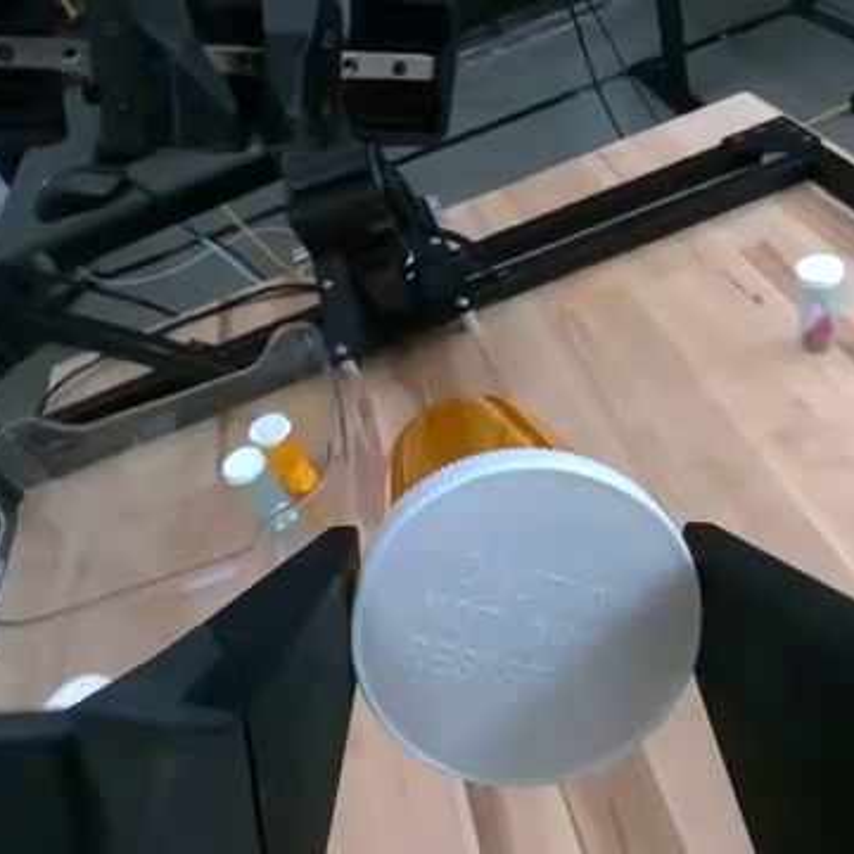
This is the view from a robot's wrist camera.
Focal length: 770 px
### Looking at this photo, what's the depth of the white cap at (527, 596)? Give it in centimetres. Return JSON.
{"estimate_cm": 9.1}

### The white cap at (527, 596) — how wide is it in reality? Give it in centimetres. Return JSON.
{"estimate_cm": 4.1}

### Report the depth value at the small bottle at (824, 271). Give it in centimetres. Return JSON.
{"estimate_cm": 48.2}

